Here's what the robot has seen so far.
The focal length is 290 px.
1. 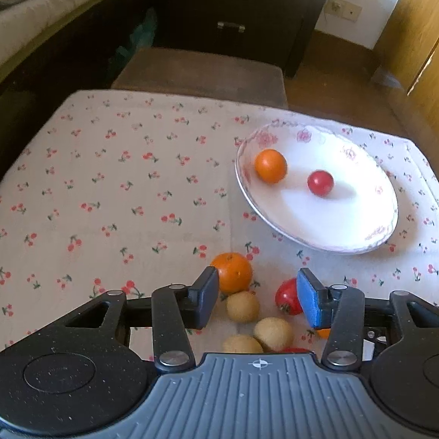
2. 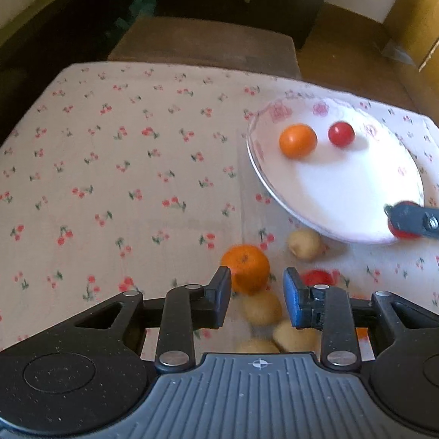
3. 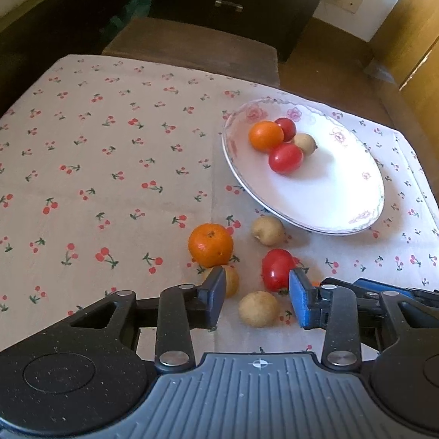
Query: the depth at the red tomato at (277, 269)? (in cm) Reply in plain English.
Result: The depth of the red tomato at (277, 269) is 21.6 centimetres.
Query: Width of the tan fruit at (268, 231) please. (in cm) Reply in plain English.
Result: The breadth of the tan fruit at (268, 231) is about 3.0 centimetres.
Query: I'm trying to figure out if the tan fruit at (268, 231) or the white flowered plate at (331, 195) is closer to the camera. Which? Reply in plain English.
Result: Between the tan fruit at (268, 231) and the white flowered plate at (331, 195), the one more in the foreground is the tan fruit.
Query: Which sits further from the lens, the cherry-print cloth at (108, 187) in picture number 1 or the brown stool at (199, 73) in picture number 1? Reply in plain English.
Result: Looking at the brown stool at (199, 73) in picture number 1 and the cherry-print cloth at (108, 187) in picture number 1, the one further back is the brown stool.
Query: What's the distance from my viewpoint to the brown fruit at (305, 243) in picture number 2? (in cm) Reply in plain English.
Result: Looking through the camera, the brown fruit at (305, 243) in picture number 2 is about 21.2 centimetres away.
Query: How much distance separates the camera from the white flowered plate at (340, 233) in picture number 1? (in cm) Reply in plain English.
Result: From where the picture was taken, the white flowered plate at (340, 233) in picture number 1 is about 28.7 centimetres away.
